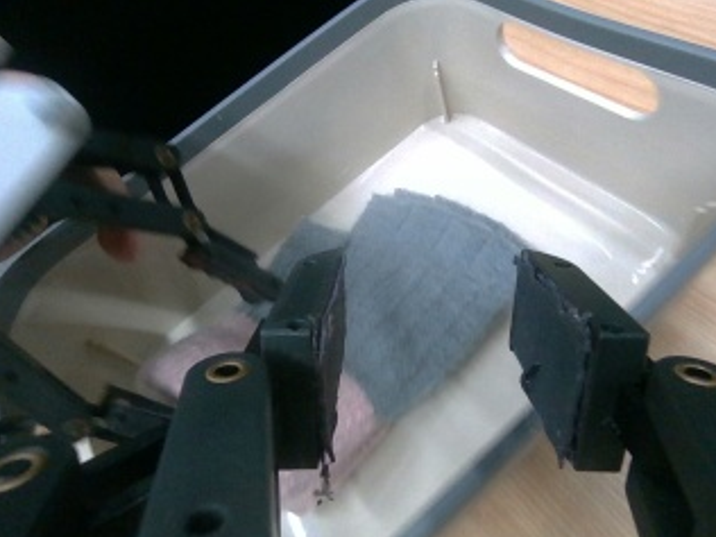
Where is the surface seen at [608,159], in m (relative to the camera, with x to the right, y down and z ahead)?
(0.119, -0.051, 0.227)

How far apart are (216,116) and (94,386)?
14.0 cm

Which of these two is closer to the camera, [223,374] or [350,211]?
[223,374]

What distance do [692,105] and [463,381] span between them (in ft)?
0.460

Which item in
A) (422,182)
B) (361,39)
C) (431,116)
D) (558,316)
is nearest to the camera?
(558,316)

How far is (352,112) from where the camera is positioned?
0.272m

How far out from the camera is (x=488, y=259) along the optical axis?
219mm

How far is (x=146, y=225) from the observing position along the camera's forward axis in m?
0.158

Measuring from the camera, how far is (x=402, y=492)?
0.664 ft

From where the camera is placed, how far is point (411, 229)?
0.781 ft

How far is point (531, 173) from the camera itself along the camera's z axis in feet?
0.863

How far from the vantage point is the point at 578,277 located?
0.283 ft

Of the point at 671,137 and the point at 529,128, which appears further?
the point at 529,128

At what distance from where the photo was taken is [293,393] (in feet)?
0.246

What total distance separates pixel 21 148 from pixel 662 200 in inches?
9.43

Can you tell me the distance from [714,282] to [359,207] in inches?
7.07

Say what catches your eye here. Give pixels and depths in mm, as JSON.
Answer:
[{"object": "folded glove", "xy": [418, 293], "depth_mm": 220}]

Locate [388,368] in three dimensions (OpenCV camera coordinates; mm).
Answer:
(13, 42, 206)
